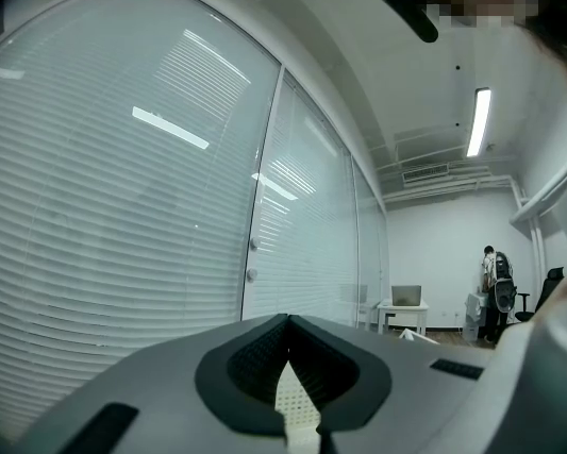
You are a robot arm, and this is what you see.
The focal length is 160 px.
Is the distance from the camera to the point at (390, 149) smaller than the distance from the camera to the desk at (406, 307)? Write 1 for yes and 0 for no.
0
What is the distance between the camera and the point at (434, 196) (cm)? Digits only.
270.6
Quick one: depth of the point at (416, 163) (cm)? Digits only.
263.0
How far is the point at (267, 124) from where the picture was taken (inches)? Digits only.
24.8
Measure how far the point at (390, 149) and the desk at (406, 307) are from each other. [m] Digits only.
2.670
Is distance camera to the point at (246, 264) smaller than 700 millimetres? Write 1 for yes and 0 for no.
1
